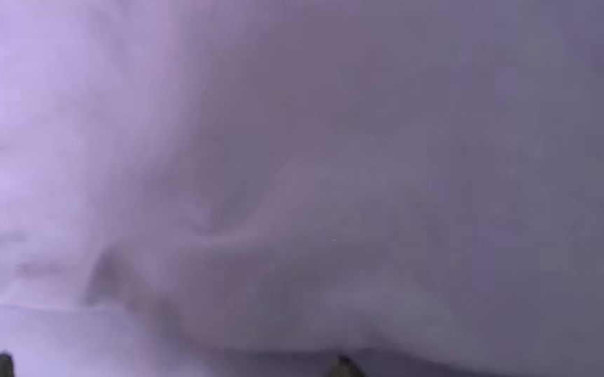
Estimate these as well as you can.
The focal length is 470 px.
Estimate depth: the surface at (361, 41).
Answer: Roughly 10.6cm.
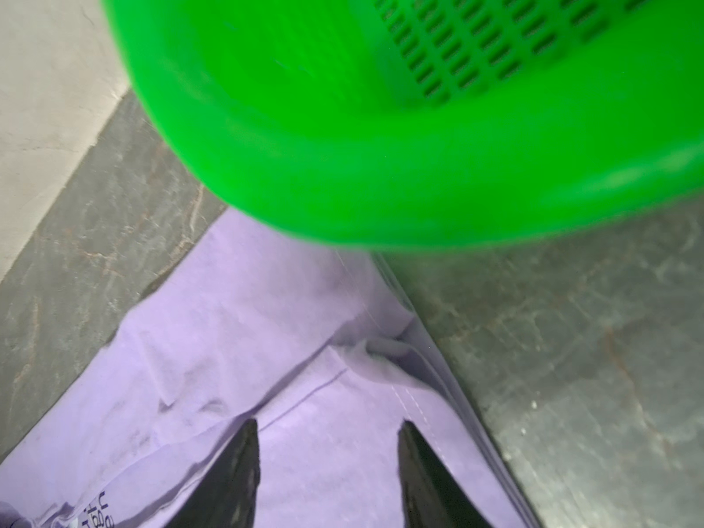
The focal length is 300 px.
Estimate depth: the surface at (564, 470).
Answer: Roughly 11.0cm.
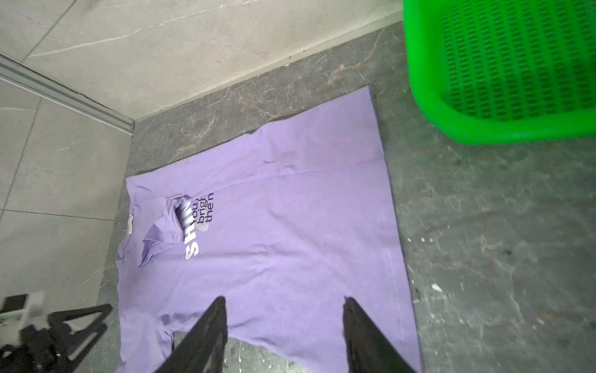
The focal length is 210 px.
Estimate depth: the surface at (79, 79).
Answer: Roughly 50.5cm.
